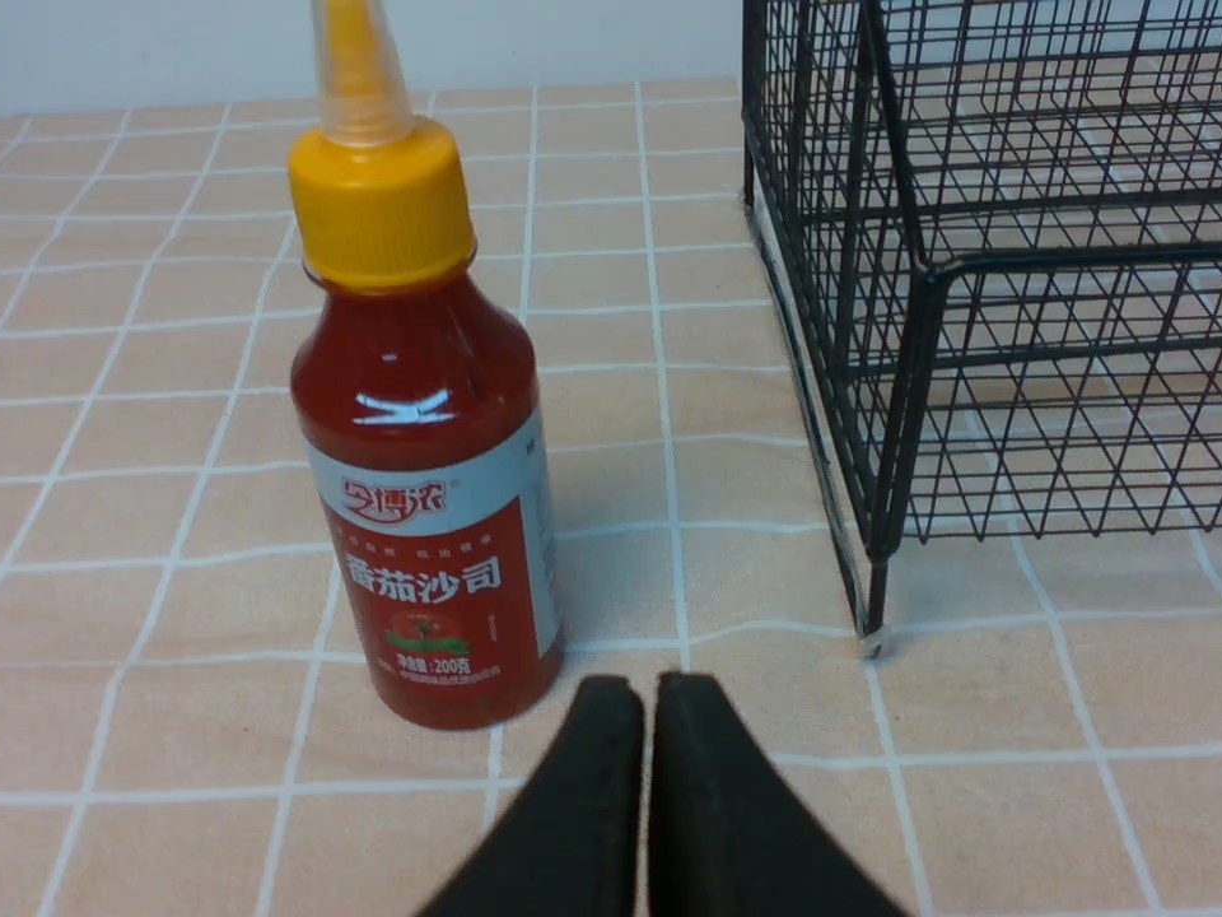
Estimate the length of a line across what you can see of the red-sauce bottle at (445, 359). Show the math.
Actual span ≈ 4.8 cm
Endpoints: (291, 375), (533, 351)
Span in the image = √((533 - 291)² + (375 - 351)²) = 243 px
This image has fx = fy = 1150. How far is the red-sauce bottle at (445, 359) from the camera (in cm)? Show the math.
Distance = focal length × actual span / span in the image = 1150 × 4.8 / 243 = 22.7 cm
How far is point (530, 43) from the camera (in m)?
0.536
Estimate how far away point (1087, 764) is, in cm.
26.6
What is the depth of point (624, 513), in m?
0.332
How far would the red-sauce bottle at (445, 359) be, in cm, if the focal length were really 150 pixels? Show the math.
Distance = focal length × actual span / span in the image = 150 × 4.8 / 243 = 3.0 cm
